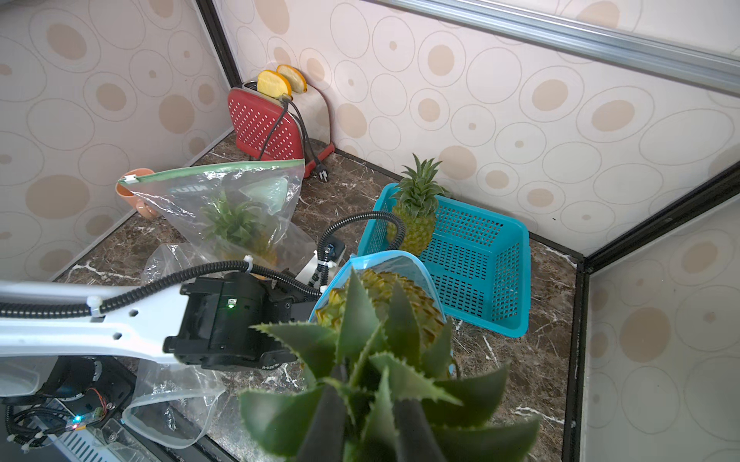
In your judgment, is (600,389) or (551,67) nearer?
(551,67)

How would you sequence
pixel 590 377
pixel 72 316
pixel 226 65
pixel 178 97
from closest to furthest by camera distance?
pixel 72 316 → pixel 590 377 → pixel 178 97 → pixel 226 65

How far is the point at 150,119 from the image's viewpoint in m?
0.714

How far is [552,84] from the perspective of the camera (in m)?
0.488

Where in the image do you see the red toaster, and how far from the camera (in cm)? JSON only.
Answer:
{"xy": [264, 128], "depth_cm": 70.8}

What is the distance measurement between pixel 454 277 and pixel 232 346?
1.737 ft

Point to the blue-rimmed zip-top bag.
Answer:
[400,260]

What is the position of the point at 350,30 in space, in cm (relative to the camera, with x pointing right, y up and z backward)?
(-4.1, 43.2, -60.0)

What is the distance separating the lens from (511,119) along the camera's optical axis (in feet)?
1.863

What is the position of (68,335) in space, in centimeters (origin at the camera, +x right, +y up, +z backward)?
(-24.2, -8.0, -20.8)

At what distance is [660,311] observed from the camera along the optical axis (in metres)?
0.487

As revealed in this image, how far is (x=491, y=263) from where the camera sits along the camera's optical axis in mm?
663

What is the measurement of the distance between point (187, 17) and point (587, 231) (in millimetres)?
1187

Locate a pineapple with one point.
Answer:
(384, 292)

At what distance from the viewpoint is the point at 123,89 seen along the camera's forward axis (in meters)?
0.637

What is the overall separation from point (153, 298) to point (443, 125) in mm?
650

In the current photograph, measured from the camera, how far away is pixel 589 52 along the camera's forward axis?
406 millimetres

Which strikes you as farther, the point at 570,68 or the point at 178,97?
the point at 178,97

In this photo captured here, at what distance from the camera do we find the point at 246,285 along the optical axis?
0.268 metres

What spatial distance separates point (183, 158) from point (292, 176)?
61.7 centimetres
